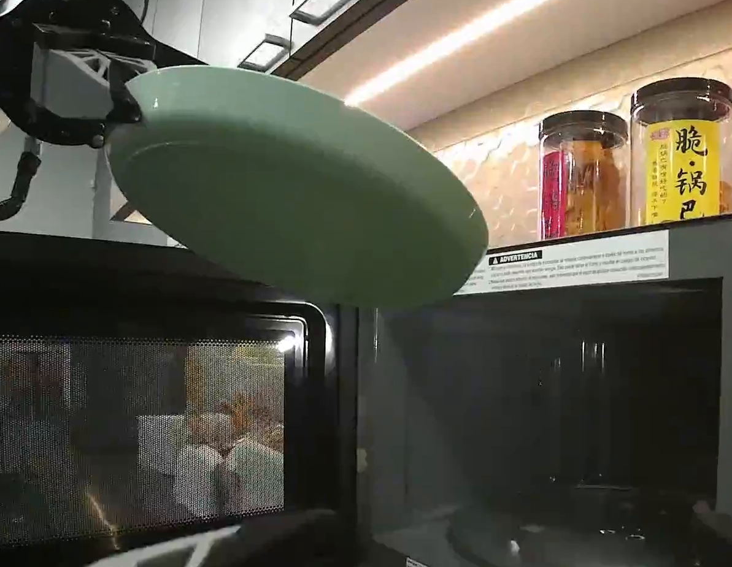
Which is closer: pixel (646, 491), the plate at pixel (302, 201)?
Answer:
It's the plate at pixel (302, 201).
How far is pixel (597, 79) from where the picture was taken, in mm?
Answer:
Approximately 819 millimeters.
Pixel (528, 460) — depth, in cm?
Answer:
Looks like 68.4 centimeters.
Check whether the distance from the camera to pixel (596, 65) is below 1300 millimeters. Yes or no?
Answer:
Yes
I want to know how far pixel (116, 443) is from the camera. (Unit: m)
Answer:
I'd say 0.474 meters.
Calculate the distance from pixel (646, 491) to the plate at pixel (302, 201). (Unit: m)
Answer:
0.573 meters
